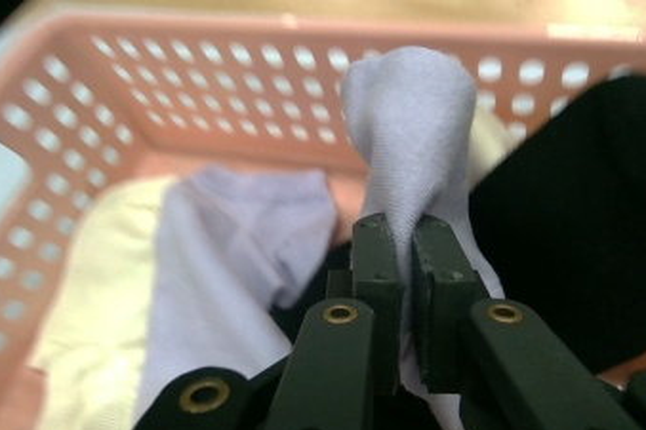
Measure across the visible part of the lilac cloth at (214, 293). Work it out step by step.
Real size ≈ 6.4 cm
Opposite edges: (154, 286), (292, 302)
Size in the image = √((292 - 154)² + (302 - 286)²) = 139 px
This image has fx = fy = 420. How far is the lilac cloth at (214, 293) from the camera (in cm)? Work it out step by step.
Distance = focal length · real size / size in the image = 420 · 6.4 / 139 = 19.3 cm
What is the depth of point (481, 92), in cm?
16.4
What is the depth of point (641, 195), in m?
0.119
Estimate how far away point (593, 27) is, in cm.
28.0
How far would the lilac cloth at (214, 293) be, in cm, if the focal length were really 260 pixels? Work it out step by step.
Distance = focal length · real size / size in the image = 260 · 6.4 / 139 = 12.0 cm
